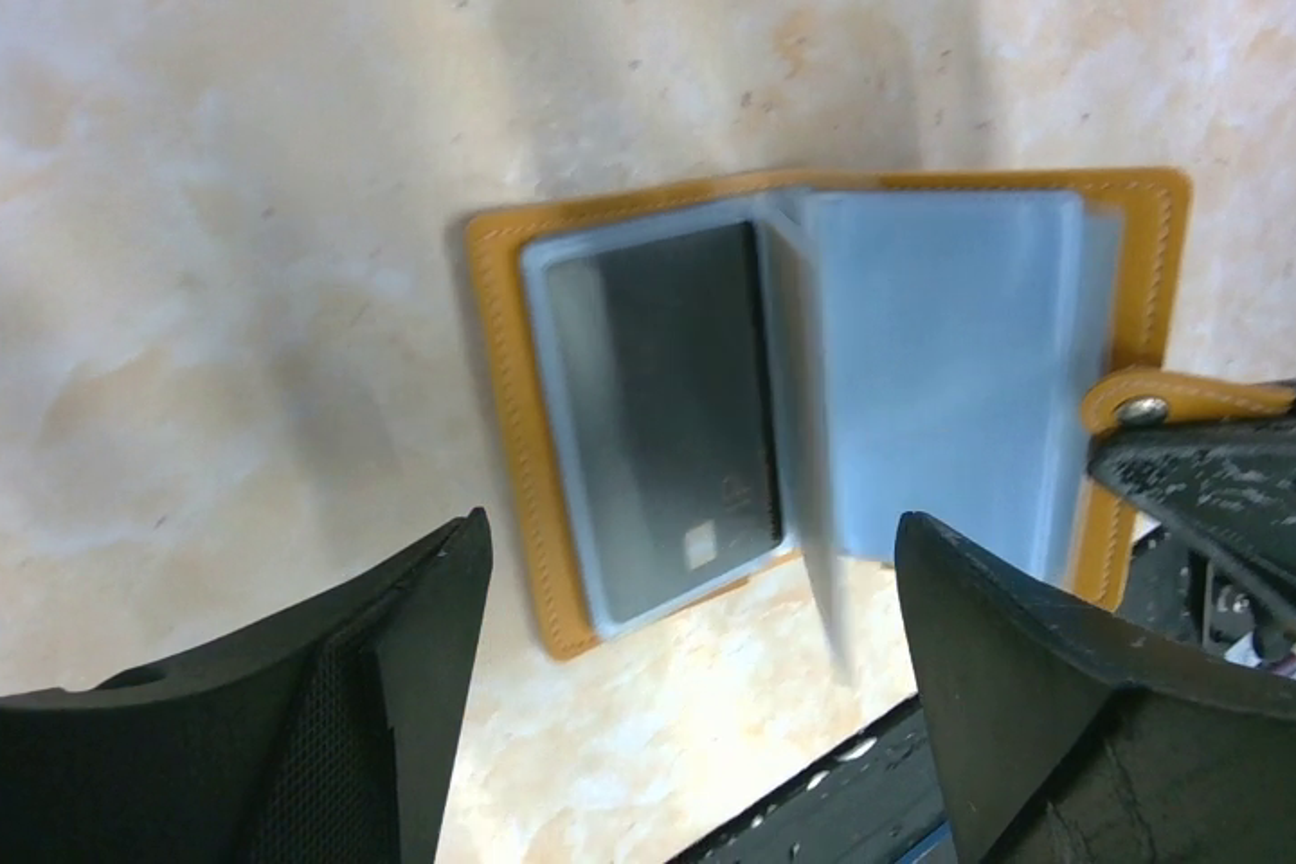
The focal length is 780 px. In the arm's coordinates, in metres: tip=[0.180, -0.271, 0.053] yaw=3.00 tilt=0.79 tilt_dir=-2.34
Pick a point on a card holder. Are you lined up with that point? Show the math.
Card holder: pixel (803, 350)
Spot straight below the gripper: (613, 482)
Error right in the image ≈ 0.042 m
Error up in the image ≈ 0.029 m
Image right, in the arm's axes = (cos(yaw), sin(yaw)) = (cos(3.00), sin(3.00)) = (-0.990, 0.141)
Image up, in the arm's axes = (-sin(yaw), cos(yaw)) = (-0.141, -0.990)
Move = error right × image right + error up × image up = 0.042 × (-0.990, 0.141) + 0.029 × (-0.141, -0.990) = (-0.046, -0.023) m
Goal = tip + move = (0.180, -0.271) + (-0.046, -0.023) = (0.134, -0.294) m
Distance to move = √((-0.046)² + (-0.023)²) = 0.051 m
Lined up (within 0.02 m)? 0.051 ≥ 0.02, so no
